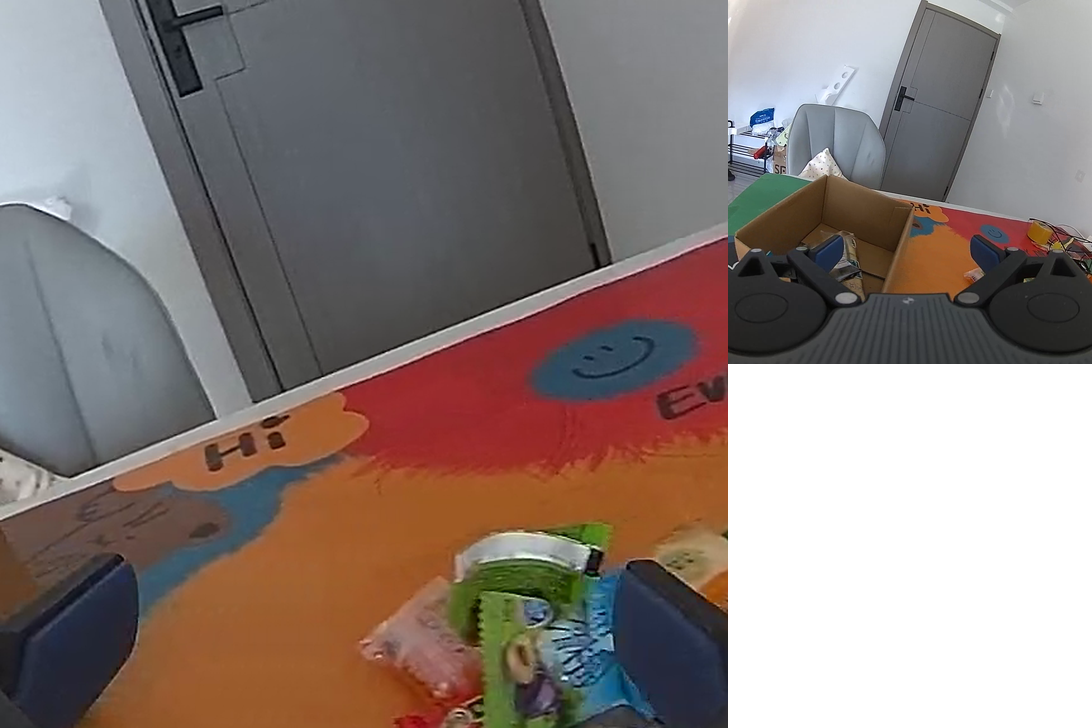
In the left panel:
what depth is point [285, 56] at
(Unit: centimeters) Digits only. 182
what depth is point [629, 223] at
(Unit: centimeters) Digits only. 187
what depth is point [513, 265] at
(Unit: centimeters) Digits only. 204
